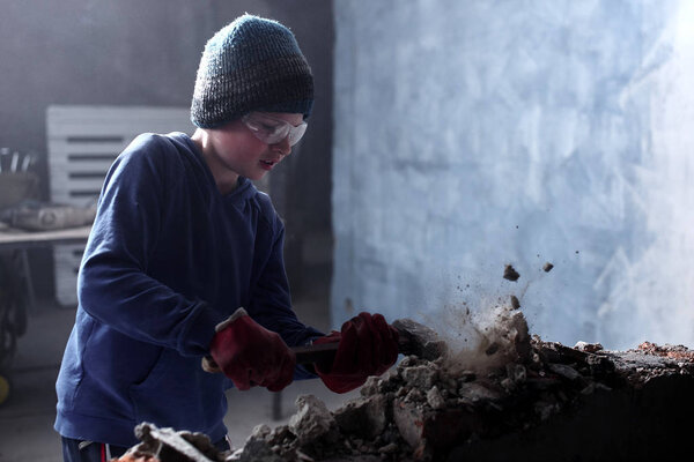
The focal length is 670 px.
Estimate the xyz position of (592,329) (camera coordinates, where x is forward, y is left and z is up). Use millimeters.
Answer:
(2920, -1066, -429)

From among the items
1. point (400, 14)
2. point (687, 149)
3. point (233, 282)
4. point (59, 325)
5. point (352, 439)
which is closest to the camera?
point (352, 439)

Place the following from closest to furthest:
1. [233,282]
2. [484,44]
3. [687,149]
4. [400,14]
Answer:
[233,282], [687,149], [484,44], [400,14]

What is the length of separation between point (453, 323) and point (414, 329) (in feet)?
0.34

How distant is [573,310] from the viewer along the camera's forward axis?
3.00 meters

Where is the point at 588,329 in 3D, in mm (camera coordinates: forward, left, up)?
(2943, -1054, -432)

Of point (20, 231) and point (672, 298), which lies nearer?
point (672, 298)

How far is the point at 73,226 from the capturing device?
14.4 ft

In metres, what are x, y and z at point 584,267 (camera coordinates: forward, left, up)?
(2.91, -1.03, -0.16)

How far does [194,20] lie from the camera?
6.82 m

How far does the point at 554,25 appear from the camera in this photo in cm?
307

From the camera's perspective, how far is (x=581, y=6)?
2.90 metres

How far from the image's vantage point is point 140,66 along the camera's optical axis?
689 centimetres

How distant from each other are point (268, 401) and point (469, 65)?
2502 millimetres

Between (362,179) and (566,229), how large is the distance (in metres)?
2.25

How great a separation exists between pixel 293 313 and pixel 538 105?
6.24ft

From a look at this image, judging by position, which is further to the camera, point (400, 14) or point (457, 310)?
point (400, 14)

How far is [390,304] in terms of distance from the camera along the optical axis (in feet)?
15.6

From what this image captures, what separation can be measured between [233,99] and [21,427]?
3.26m

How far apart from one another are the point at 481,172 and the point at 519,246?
21.6 inches

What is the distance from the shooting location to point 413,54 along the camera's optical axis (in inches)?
173

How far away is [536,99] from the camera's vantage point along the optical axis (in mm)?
3221

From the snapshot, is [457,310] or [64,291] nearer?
[457,310]
